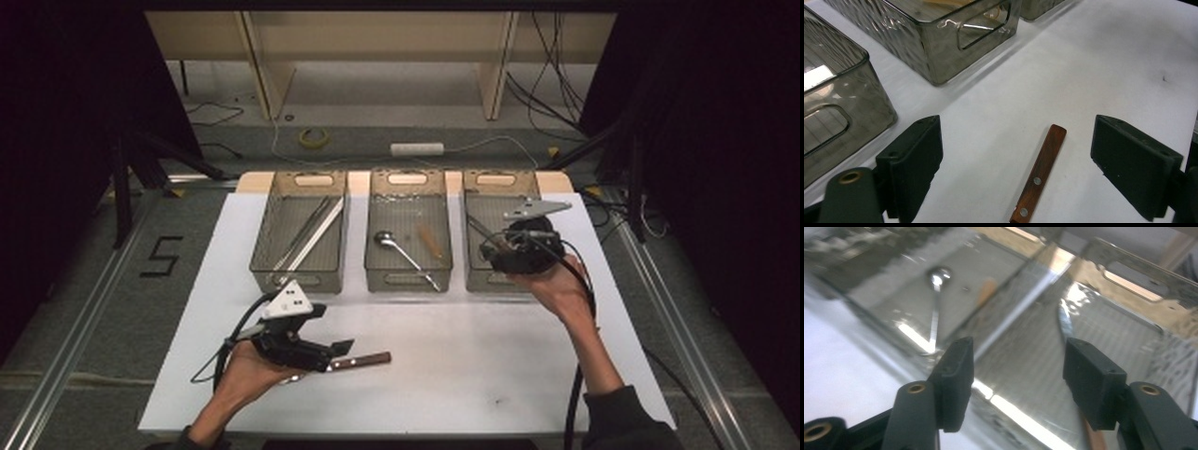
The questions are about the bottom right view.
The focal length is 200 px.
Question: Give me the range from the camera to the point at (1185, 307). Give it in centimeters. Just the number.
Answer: 25.4

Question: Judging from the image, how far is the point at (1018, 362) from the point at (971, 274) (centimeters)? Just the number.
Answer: 16.0

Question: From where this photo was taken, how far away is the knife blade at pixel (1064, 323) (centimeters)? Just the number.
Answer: 28.3

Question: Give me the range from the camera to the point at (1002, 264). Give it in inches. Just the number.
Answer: 13.1

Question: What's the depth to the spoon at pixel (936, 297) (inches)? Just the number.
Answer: 11.2

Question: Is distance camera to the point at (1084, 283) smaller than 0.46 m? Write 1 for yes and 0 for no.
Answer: 1

